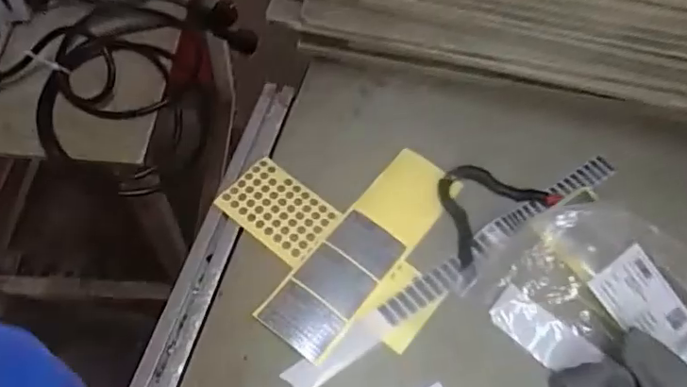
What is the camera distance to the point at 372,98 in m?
0.726

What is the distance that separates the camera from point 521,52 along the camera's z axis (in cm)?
62.5

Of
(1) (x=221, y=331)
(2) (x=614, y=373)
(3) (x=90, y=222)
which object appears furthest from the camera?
(3) (x=90, y=222)

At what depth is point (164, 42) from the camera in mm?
779

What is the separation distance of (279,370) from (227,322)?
70 millimetres

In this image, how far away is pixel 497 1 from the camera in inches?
23.54

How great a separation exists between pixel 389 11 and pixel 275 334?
0.375 m

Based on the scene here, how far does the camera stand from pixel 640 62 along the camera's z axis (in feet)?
2.011

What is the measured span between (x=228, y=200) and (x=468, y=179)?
28.0 cm

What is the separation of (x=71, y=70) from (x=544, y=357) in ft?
2.233

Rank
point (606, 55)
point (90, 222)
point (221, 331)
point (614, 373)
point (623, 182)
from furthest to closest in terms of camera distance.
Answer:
point (90, 222) → point (623, 182) → point (606, 55) → point (221, 331) → point (614, 373)

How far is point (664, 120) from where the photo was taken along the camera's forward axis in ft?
2.325

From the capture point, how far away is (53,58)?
2.354 ft

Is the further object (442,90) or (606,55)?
(442,90)

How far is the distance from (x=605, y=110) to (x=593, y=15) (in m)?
0.169

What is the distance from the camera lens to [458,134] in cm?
74.7

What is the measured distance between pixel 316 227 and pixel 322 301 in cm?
8.8

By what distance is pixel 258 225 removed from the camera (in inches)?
23.42

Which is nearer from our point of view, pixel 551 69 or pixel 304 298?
pixel 304 298

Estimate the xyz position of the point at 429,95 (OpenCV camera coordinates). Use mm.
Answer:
(115, -130, 720)

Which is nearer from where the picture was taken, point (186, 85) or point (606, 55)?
point (606, 55)

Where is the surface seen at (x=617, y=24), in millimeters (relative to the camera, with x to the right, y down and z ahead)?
(303, -187, 597)

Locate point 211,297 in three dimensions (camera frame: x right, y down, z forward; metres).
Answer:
(-0.133, 0.106, 0.548)
